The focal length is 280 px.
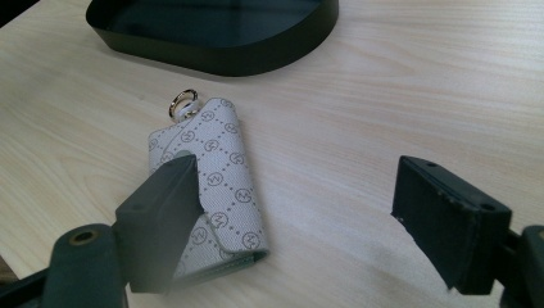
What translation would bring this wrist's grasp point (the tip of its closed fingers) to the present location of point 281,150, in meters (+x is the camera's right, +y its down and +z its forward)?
(-0.002, -0.008, 0.069)

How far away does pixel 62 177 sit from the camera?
8.59 inches

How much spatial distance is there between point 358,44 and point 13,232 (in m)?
0.291

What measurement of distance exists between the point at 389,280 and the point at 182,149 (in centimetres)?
12.8

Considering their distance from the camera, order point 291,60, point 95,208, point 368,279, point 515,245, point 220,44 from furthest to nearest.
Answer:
1. point 220,44
2. point 291,60
3. point 95,208
4. point 368,279
5. point 515,245

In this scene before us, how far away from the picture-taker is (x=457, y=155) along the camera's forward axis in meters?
0.151

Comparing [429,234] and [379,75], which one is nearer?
[429,234]

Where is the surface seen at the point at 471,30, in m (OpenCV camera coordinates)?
(0.142, -0.088, 0.196)

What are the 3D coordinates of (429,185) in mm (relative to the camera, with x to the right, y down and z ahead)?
(43, 9, 76)

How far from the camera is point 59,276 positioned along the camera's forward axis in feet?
0.169

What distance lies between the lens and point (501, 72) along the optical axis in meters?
0.172

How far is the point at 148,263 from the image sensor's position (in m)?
0.069

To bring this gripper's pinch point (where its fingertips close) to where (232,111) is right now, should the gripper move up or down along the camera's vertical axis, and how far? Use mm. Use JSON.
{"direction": "up", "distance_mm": 35}

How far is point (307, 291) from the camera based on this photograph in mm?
133

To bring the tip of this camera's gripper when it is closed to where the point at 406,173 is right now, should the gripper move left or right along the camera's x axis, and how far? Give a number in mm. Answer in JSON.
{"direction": "right", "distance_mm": 33}

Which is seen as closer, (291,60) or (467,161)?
(467,161)

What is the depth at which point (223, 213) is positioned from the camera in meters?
0.137

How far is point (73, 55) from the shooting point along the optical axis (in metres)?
0.330

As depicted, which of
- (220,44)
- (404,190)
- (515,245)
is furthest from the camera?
(220,44)

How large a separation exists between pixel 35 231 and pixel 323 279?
0.656ft

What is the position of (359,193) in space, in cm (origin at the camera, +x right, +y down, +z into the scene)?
(4.9, 2.2, 15.3)

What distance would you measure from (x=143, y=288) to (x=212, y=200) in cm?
7.1

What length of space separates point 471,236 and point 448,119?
0.403 ft

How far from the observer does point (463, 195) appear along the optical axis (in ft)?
0.222

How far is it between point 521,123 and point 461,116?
0.028 metres

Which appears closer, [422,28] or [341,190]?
[341,190]

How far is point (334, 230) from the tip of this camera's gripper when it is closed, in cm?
5.3
